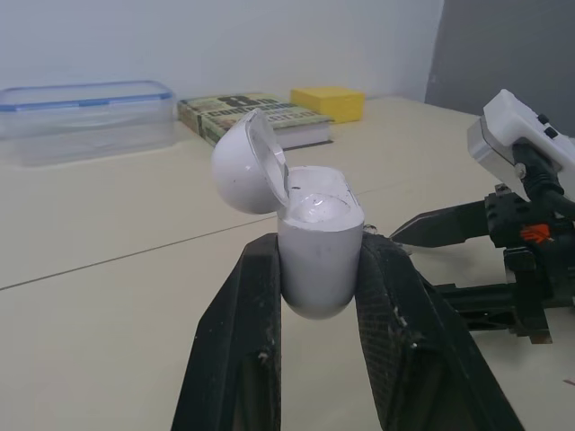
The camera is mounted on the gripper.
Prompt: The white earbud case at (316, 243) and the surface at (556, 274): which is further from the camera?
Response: the surface at (556, 274)

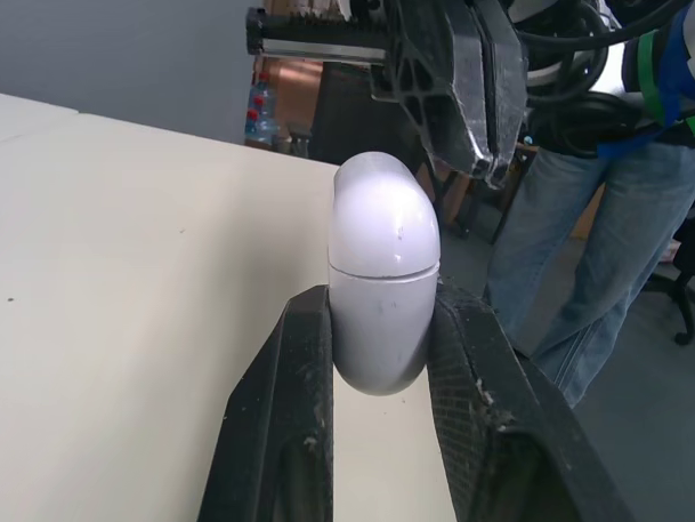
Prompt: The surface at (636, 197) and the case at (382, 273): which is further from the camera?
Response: the surface at (636, 197)

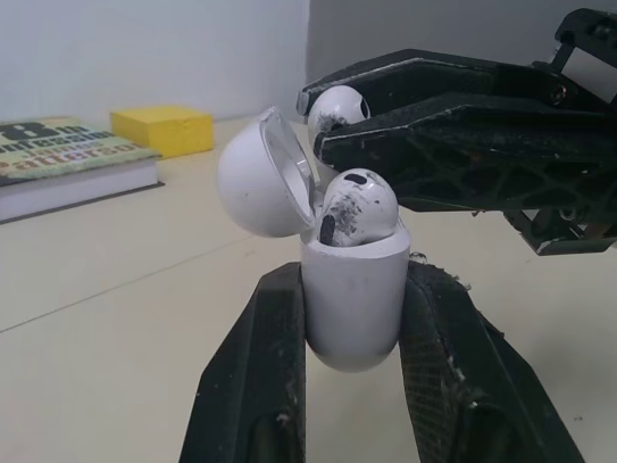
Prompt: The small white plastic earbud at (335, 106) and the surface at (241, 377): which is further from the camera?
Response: the small white plastic earbud at (335, 106)

